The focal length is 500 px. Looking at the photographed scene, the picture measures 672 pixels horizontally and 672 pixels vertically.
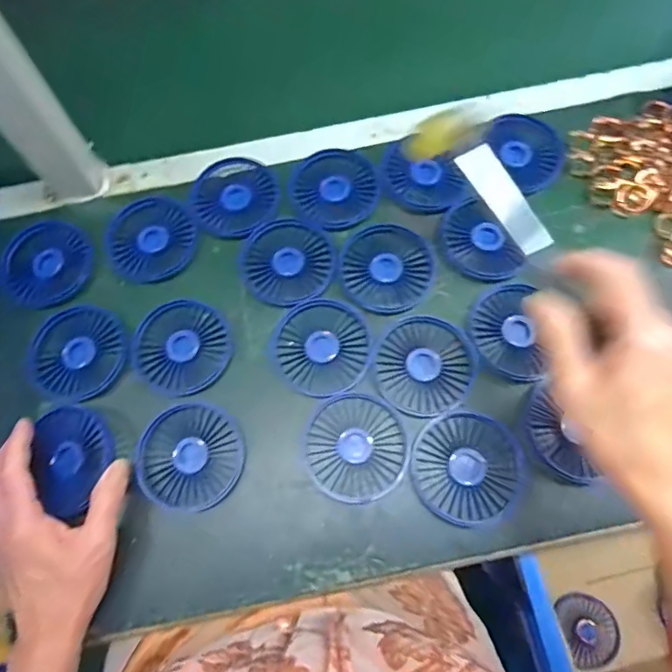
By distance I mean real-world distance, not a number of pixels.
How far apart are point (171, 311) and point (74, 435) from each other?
13.4 centimetres

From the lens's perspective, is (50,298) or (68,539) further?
(50,298)

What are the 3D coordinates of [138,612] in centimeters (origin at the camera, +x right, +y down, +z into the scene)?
(-15.6, 21.8, 39.6)

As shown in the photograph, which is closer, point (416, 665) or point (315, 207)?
point (416, 665)

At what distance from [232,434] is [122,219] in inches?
9.38

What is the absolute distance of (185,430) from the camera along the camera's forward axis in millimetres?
427

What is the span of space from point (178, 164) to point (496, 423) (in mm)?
407

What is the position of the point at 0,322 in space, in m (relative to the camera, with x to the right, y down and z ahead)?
(-0.317, -0.013, 0.459)

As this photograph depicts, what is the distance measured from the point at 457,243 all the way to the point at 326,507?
0.864ft

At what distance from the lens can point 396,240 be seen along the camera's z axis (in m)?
0.473

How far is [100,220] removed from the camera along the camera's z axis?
1.601ft

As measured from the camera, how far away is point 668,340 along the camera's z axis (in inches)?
11.01

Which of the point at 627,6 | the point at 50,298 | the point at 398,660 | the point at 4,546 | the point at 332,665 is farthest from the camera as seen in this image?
the point at 627,6

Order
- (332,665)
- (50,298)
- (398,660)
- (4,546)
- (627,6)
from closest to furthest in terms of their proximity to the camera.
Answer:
(332,665) < (398,660) < (4,546) < (50,298) < (627,6)

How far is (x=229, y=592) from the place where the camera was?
0.399 metres

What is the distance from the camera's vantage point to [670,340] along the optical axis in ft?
0.917

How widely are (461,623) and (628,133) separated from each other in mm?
497

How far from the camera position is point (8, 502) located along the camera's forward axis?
0.370 meters

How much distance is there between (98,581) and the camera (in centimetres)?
36.5

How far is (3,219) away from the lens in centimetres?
50.4

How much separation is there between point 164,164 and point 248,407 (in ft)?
0.913

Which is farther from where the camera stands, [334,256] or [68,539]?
[334,256]

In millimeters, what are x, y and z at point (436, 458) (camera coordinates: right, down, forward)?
(82, 101, 420)
